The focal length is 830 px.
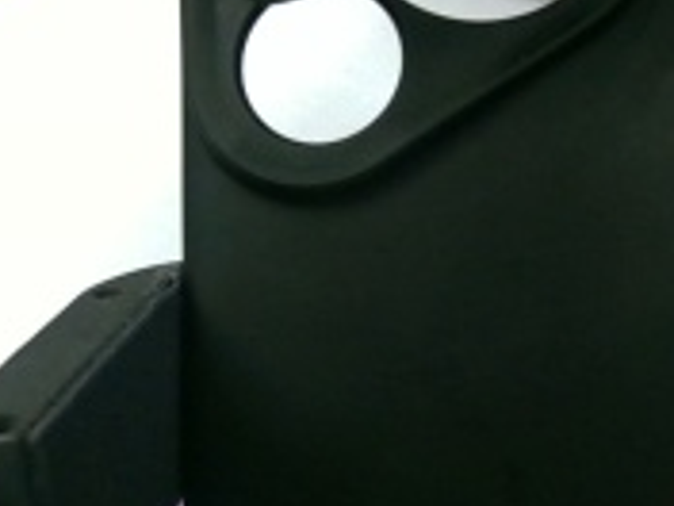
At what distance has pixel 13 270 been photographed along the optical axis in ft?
0.880

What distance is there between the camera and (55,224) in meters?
0.278

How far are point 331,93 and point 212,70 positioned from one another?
0.660 ft

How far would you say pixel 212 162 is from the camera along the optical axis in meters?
0.092

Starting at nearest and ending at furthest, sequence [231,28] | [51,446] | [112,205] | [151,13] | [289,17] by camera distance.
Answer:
[51,446]
[231,28]
[112,205]
[289,17]
[151,13]

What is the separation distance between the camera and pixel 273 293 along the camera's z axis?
90 millimetres

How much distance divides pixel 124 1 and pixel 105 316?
29.8 cm

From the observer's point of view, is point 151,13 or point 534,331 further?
point 151,13

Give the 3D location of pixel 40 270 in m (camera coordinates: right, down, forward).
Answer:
(-0.089, 0.005, 0.266)

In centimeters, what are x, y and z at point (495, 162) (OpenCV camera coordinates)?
(1.7, -0.9, 8.4)

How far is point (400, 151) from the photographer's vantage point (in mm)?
86

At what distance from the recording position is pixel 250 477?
0.091m

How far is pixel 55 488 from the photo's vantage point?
70 millimetres

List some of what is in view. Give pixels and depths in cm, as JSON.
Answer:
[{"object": "flat black bracket", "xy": [518, 369], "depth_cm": 8.5}]

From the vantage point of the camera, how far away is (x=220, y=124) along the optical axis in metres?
0.090

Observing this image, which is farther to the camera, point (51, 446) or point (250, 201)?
point (250, 201)

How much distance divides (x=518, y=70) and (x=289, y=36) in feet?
0.798
